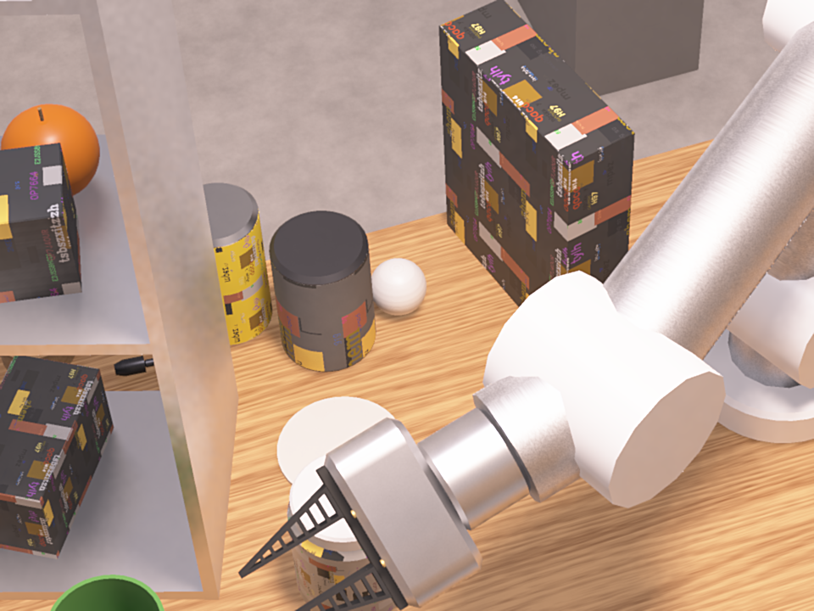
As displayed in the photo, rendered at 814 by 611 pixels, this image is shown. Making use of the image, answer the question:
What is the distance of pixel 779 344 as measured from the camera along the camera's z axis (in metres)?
1.478

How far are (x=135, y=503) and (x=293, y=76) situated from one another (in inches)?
64.31

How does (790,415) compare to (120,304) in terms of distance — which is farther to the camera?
(790,415)

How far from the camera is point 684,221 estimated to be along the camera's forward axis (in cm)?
128.2

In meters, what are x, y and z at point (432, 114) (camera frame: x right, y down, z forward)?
(0.036, -0.274, 3.031)

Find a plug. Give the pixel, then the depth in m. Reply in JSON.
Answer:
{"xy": [132, 366], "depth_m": 1.617}

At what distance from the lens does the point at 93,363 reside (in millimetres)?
1636

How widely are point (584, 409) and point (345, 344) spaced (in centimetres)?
39.8

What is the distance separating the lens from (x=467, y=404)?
5.229 feet

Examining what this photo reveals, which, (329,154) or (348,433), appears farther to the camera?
(329,154)

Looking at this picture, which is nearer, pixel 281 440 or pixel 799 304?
pixel 799 304

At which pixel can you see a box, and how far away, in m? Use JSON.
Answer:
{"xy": [527, 154], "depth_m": 1.508}

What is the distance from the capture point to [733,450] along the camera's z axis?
1555 millimetres

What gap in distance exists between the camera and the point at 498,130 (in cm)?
153.5

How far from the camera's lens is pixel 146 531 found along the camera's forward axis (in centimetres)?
151.8

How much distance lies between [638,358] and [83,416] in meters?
0.464

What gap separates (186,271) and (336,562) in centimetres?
22.2

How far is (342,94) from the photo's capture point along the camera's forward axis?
3.067 metres

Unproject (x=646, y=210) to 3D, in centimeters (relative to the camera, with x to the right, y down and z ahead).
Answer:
(19.5, -7.7, 171.5)
